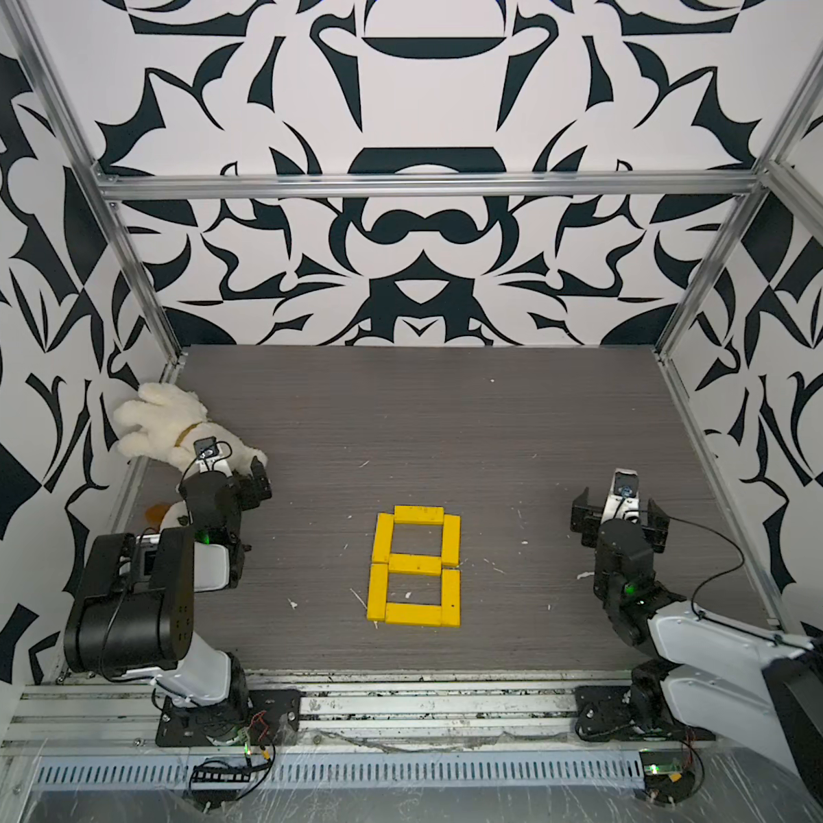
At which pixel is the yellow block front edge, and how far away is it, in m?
(400, 614), 0.845 m
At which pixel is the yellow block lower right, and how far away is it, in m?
(450, 582), 0.877 m
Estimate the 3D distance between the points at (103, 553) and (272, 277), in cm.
74.9
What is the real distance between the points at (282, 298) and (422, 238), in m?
0.343
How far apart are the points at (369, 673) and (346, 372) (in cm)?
66.1
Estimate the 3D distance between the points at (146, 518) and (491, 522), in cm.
62.4
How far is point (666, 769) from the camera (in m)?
0.723
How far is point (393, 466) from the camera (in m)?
1.032
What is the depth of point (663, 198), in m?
0.987
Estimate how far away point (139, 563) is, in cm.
52.9
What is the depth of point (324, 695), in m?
0.782
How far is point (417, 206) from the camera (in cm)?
99.8
